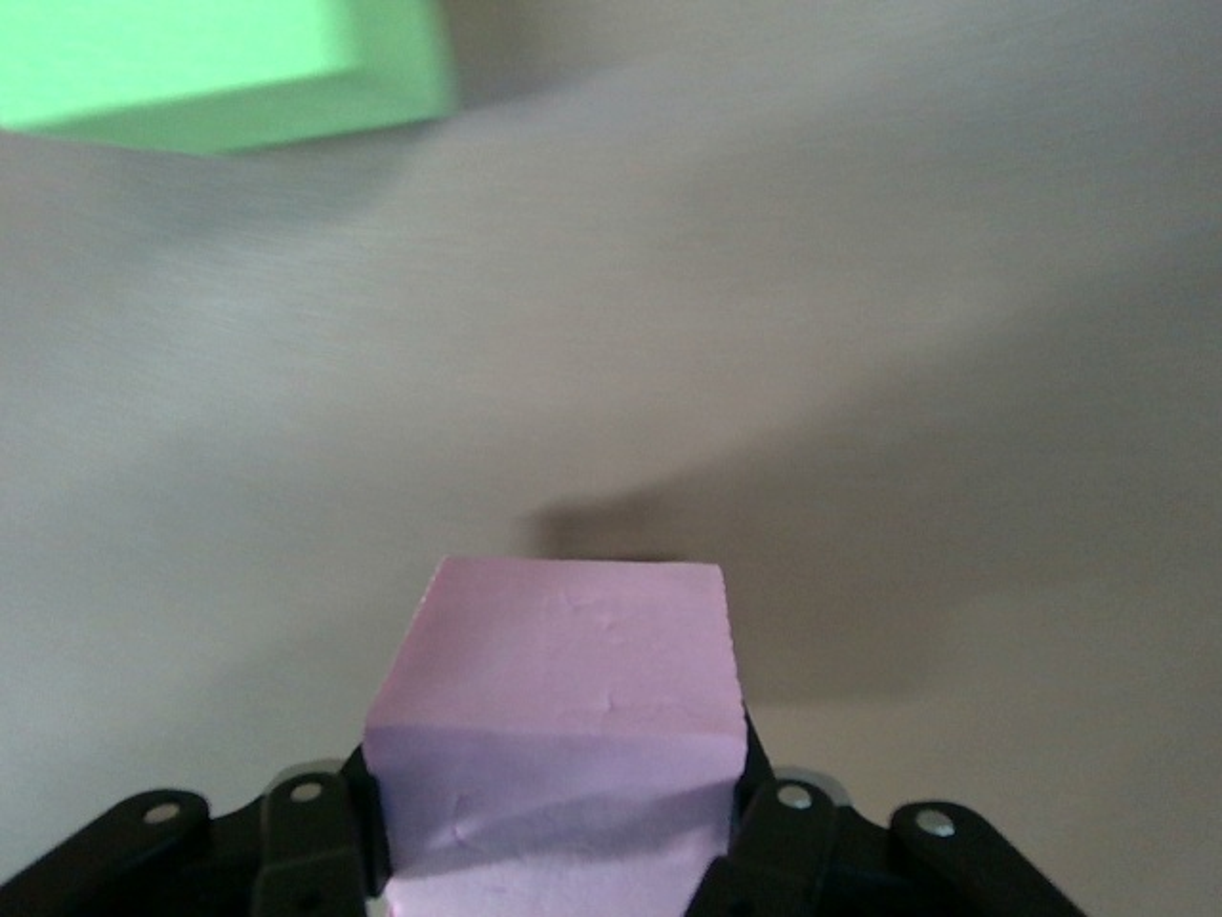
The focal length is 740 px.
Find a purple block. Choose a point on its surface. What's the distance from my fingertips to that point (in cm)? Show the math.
Where the fingertips would meet: pixel (570, 746), depth ≈ 16.4 cm
Purple block: pixel (558, 726), depth ≈ 11.5 cm
Ahead = object depth - fingertip depth = 11.5 - 16.4 = -4.9 cm
Right of the fingertips ≈ 0.1 cm
Down from the fingertips ≈ -2.2 cm
Straight-line distance = √(ahead² + right² + down²) = √((-4.9)² + 0.1² + (-2.2)²) = 5.4 cm
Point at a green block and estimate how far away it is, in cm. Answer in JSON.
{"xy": [155, 75], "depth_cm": 11.3}
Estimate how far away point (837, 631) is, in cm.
20.2
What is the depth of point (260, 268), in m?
0.181
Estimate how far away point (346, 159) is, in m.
0.171
